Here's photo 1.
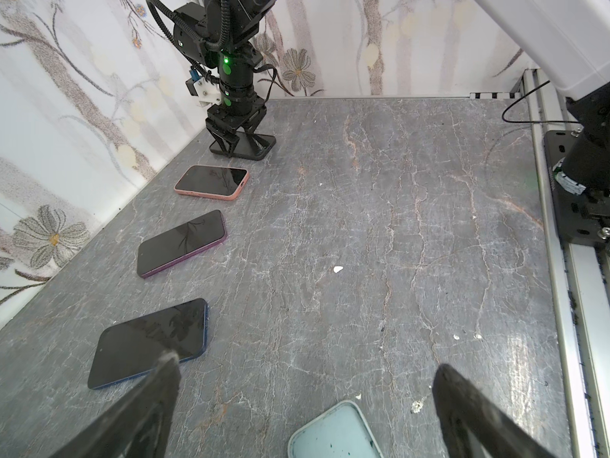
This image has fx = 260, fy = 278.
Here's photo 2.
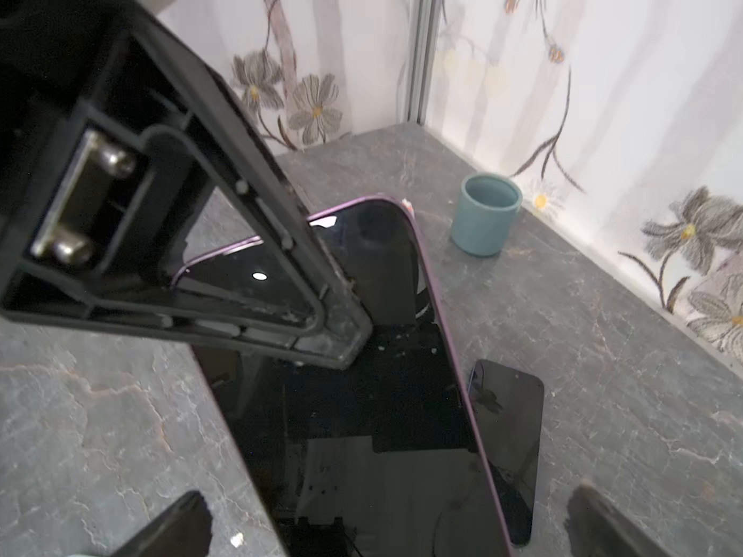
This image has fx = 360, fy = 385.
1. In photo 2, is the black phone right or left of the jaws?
Right
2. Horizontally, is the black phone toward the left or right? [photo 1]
Left
